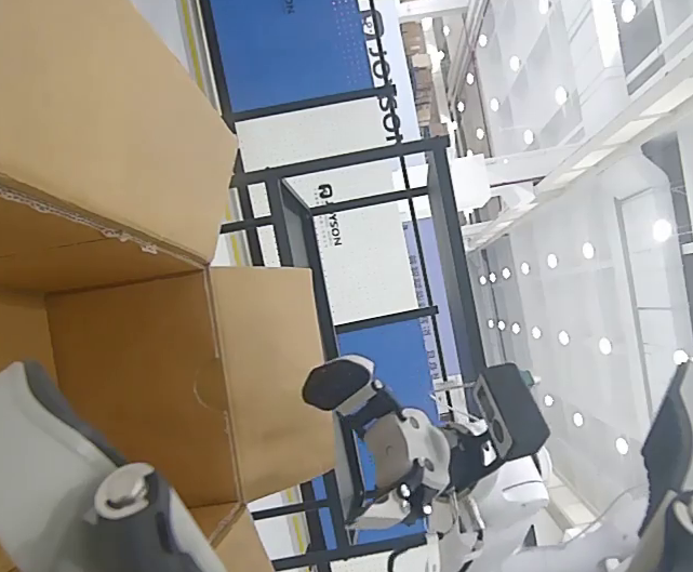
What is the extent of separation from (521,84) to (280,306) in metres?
6.607

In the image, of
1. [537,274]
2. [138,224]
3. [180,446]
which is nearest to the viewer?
[138,224]

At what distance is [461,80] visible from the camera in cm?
650.3

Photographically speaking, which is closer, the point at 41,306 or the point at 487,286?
the point at 41,306

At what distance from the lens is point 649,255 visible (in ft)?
17.031

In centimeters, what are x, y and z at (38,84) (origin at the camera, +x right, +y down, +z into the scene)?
(-14.1, -9.2, 26.3)

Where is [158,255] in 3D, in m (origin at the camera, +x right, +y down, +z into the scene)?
(-0.145, -0.023, 0.430)

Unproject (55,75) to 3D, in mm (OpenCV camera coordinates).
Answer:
(-138, -100, 273)

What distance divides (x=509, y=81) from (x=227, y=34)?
4072 mm

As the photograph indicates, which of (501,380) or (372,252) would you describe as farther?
(372,252)

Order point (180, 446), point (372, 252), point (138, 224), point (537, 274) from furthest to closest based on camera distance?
point (537, 274) > point (372, 252) > point (180, 446) > point (138, 224)

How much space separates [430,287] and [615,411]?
383.3cm

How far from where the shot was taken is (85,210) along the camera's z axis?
1.020 ft

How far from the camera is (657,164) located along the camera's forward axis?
5076mm

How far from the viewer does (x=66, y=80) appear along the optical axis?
281 mm

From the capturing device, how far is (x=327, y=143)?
11.777ft

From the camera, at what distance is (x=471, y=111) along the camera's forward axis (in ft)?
21.555

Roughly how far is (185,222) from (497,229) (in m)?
6.743

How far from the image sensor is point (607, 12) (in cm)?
502.8

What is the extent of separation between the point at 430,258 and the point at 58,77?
3113 millimetres

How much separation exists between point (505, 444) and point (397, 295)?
298.7 centimetres

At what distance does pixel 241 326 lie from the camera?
0.532 meters
